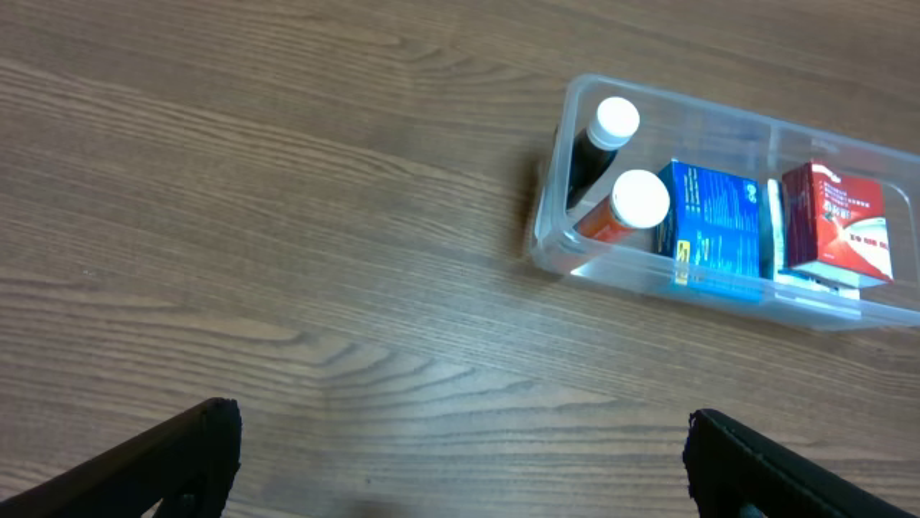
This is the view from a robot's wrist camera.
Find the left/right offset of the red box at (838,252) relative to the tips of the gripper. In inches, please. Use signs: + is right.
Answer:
11.2
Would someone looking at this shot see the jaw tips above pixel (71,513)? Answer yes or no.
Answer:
Yes
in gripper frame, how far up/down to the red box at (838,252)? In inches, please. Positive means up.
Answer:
-3.0
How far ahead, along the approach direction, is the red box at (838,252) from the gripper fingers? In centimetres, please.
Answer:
24.6
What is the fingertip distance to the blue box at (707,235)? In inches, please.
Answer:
14.0
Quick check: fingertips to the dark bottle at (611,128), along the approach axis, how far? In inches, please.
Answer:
9.4
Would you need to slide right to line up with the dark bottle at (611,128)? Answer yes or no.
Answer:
Yes
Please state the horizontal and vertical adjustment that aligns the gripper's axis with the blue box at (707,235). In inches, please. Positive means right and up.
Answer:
[8.0, -3.0]
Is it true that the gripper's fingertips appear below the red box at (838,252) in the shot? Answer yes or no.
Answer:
Yes
